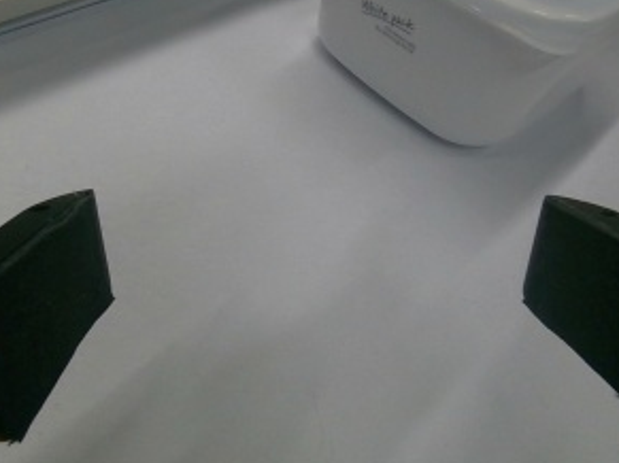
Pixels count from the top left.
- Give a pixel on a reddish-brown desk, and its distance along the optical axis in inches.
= not in the image
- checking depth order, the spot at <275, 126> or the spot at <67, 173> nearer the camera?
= spot at <67, 173>
